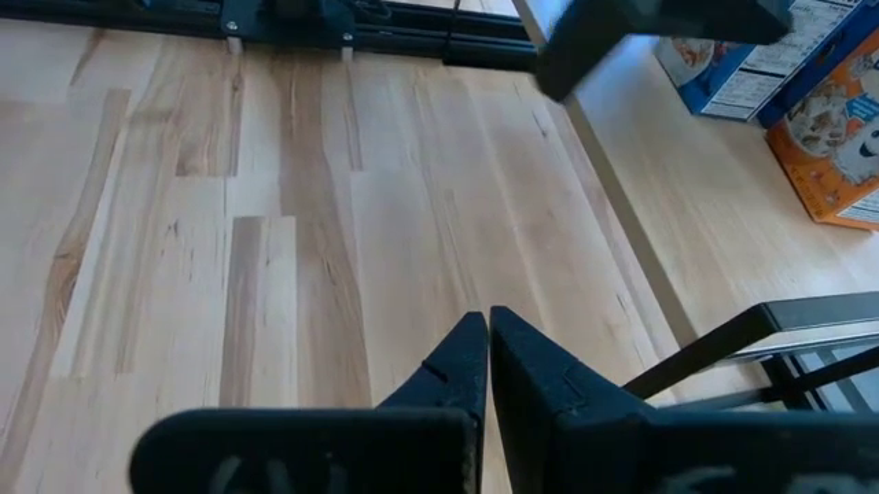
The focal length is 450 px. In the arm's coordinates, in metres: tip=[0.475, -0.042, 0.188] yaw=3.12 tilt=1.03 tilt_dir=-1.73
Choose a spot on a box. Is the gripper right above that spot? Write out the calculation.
Box: pixel (728, 76)
Where the gripper would land: (395, 473)
Gap right in the image ≈ 0.155 m
Gap up in the image ≈ 0.178 m
Image right, in the arm's axes = (cos(yaw), sin(yaw)) = (cos(3.12), sin(3.12)) = (-1.000, 0.022)
Image up, in the arm's axes = (-sin(yaw), cos(yaw)) = (-0.022, -1.000)
Move = gap right × image right + gap up × image up = 0.155 × (-1.000, 0.022) + 0.178 × (-0.022, -1.000) = (-0.159, -0.175) m
Goal = tip + move = (0.475, -0.042) + (-0.159, -0.175) = (0.316, -0.217) m
Length of the move = √((-0.159)² + (-0.175)²) = 0.236 m
Lined up (within 0.02 m)? 0.236 ≥ 0.02, so no
